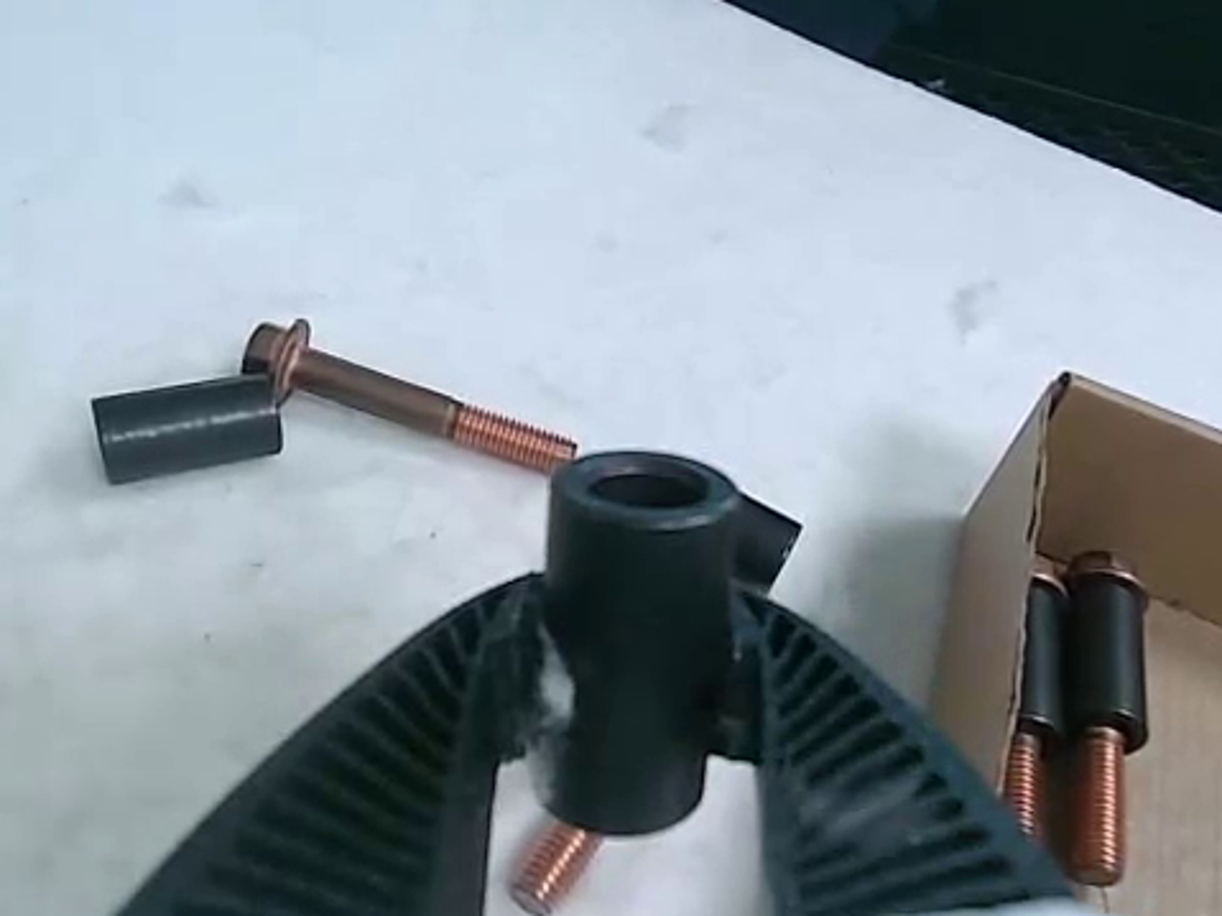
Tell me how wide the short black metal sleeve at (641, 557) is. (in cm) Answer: 1.9 centimeters
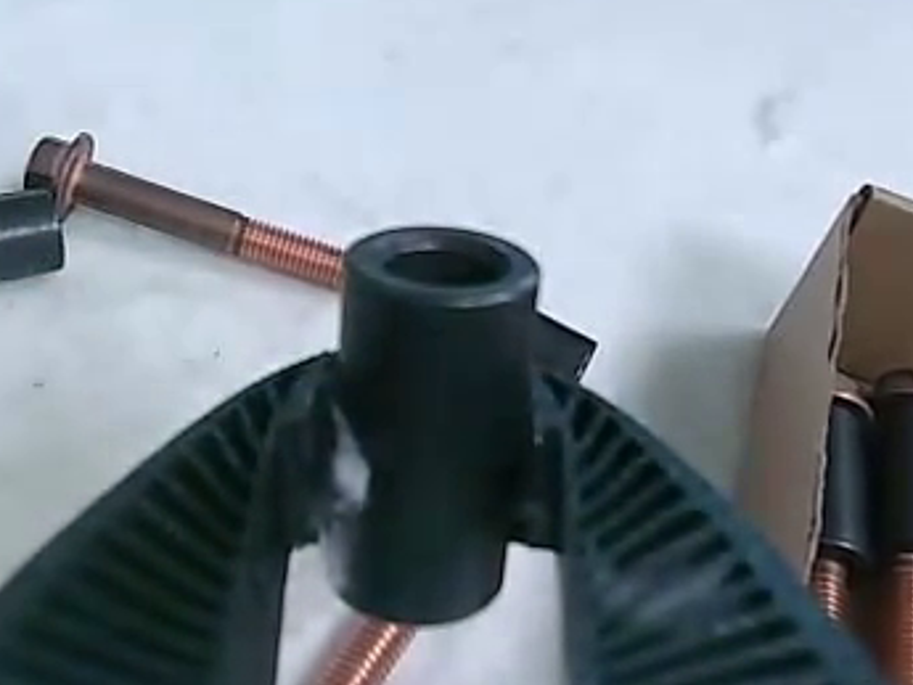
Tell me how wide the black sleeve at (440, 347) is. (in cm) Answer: 2.0 centimeters
